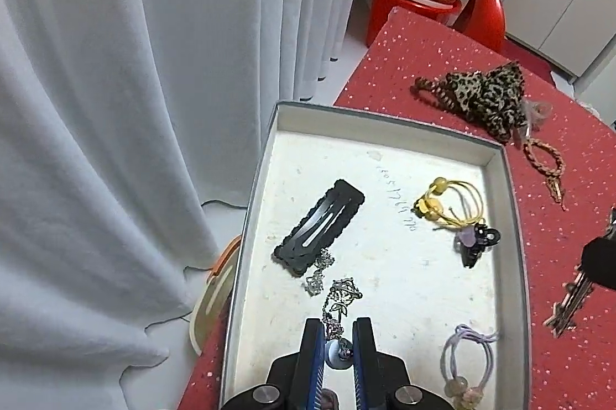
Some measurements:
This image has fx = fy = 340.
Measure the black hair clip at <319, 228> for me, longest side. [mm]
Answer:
82 mm
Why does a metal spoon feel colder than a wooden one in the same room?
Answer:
Metal conducts heat away from your hand faster than wood does.
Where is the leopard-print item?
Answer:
On the red speckled surface, next to the tray
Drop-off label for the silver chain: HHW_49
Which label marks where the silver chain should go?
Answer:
HHW_49
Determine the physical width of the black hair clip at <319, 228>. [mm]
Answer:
28 mm
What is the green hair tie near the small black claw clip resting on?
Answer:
The hair tie near the small black claw clip is yellow, not green, and it rests on the white surface inside the shallow box.
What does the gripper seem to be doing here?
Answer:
Picking up or sorting small accessories
